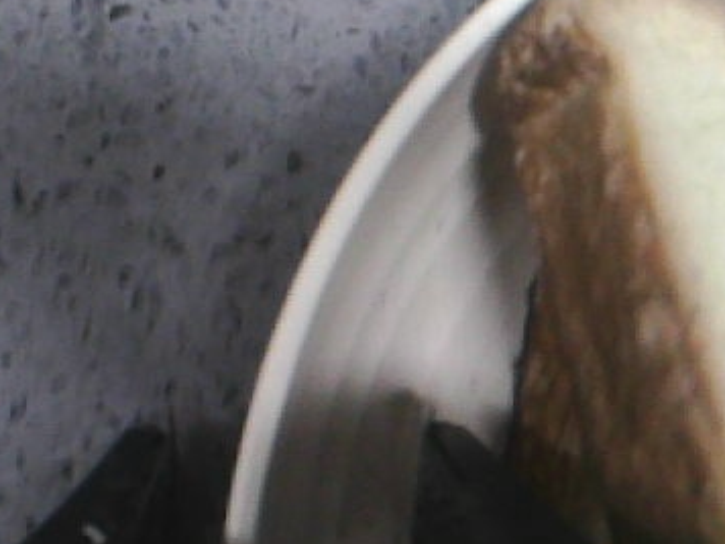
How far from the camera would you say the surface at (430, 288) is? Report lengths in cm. Roughly 12.9cm.
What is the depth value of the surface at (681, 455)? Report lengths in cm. 9.9cm, roughly.
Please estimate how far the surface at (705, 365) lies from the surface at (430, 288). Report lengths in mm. They're about 39mm apart.
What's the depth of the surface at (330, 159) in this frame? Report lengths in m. It's 0.135m away.
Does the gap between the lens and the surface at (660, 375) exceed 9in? No.
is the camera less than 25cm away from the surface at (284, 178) Yes.
